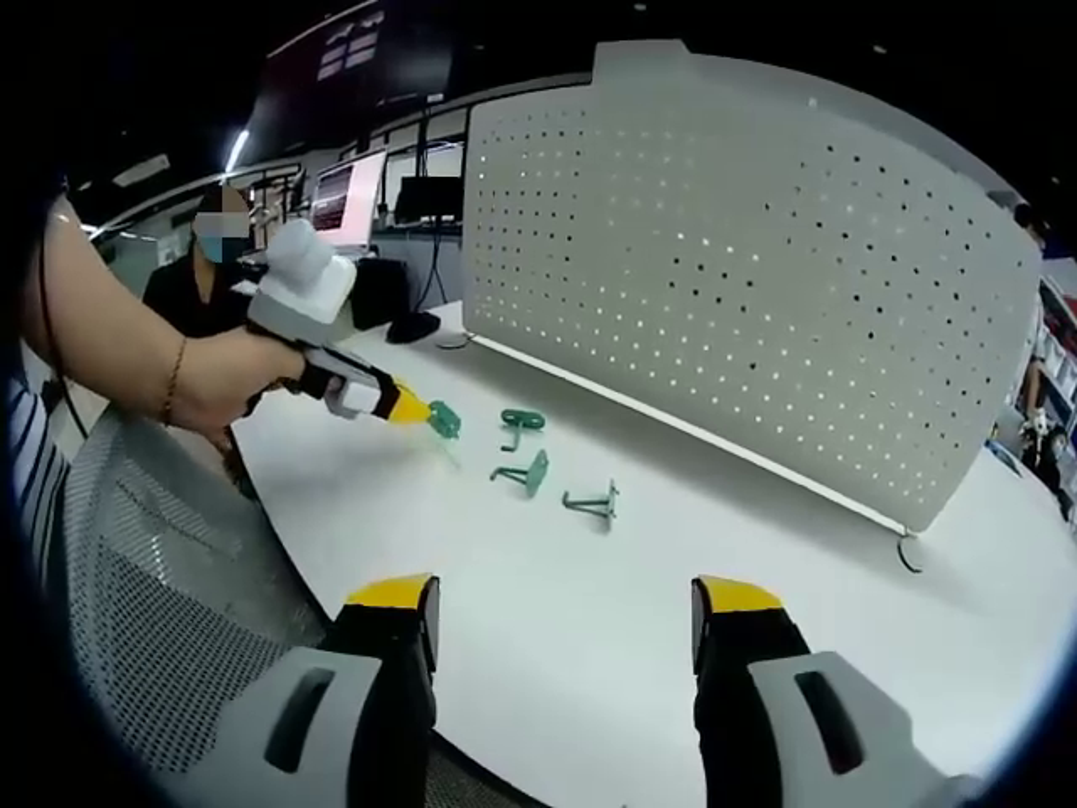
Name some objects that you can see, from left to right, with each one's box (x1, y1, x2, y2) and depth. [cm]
1. computer monitor: [311, 152, 385, 247]; 59.7 cm
2. computer monitor: [394, 177, 463, 224]; 239.6 cm

